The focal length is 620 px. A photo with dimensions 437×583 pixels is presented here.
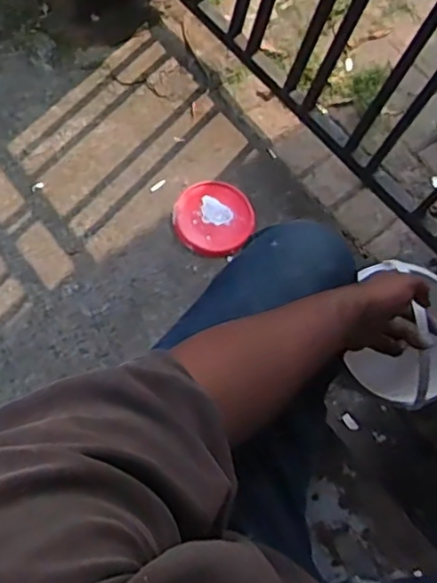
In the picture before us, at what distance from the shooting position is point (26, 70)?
4.819ft

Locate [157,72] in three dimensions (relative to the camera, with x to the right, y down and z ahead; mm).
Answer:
(-153, -557, 1516)

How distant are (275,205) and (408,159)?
0.357 m

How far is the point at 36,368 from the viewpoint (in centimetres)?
125.6

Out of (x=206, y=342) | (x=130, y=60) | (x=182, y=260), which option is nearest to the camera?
(x=206, y=342)

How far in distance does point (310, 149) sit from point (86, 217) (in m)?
0.571

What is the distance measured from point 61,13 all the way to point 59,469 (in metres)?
1.575

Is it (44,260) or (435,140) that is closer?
(44,260)

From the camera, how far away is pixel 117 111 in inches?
58.32

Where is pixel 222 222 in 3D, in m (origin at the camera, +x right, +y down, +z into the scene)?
(0.008, -0.159, 1.408)

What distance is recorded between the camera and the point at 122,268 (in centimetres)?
135.2

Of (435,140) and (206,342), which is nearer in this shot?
(206,342)

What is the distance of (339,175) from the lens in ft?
4.938

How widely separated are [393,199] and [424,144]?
287 mm

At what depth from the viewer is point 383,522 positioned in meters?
0.736

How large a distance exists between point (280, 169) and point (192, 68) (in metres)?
0.351

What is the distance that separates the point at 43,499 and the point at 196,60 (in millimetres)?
1477

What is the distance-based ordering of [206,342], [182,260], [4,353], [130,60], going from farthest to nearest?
1. [130,60]
2. [182,260]
3. [4,353]
4. [206,342]

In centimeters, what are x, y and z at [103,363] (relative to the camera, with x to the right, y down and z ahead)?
(-23.6, 14.6, 127.6)

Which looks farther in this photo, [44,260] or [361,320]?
[44,260]

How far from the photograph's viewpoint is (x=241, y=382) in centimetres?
54.8

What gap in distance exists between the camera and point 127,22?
1546mm

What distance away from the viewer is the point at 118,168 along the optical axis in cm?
143.3
